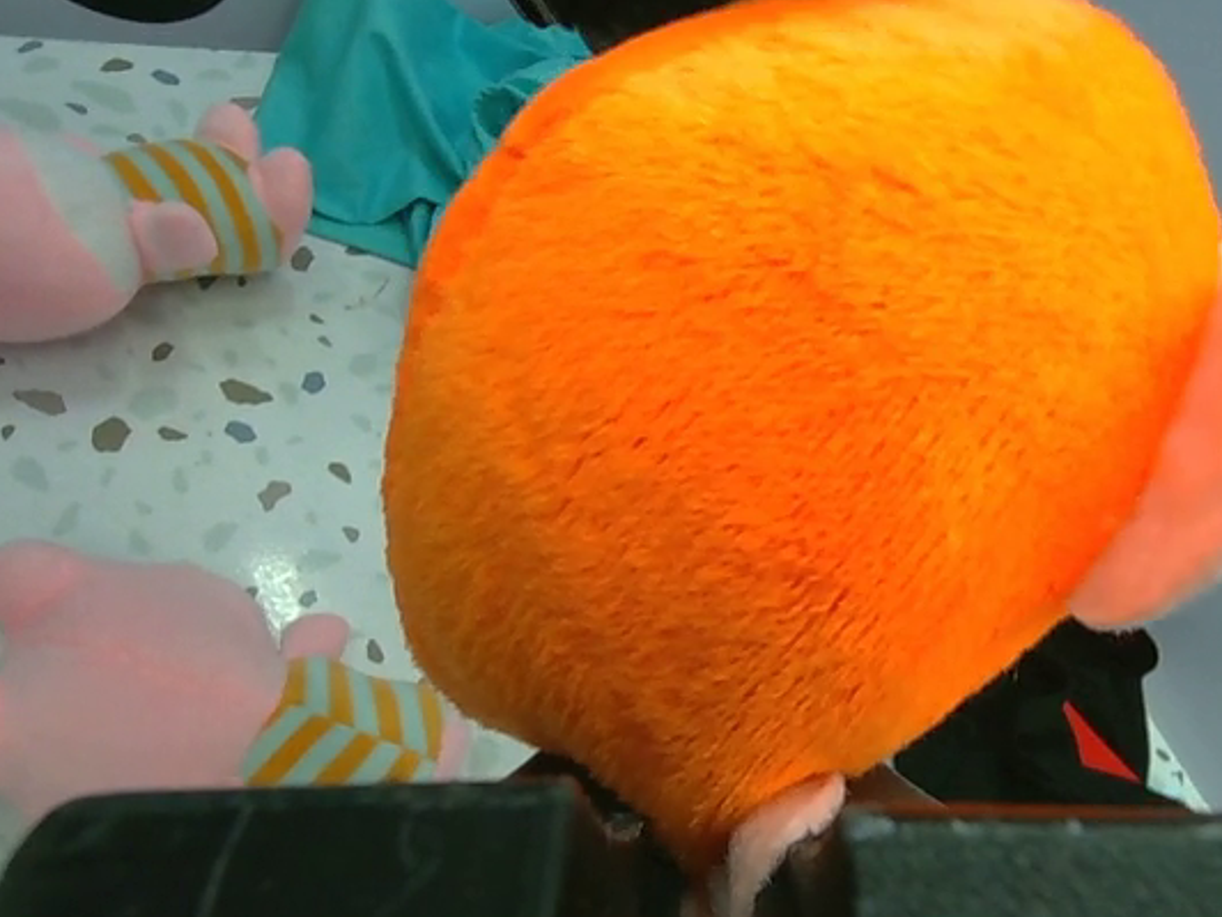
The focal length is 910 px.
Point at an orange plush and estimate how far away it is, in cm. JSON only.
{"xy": [844, 355], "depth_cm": 7.2}
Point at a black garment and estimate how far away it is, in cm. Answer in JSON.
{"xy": [1053, 734], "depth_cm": 55.9}
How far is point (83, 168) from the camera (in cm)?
41.4
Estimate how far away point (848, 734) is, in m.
0.078
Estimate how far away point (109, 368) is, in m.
0.459
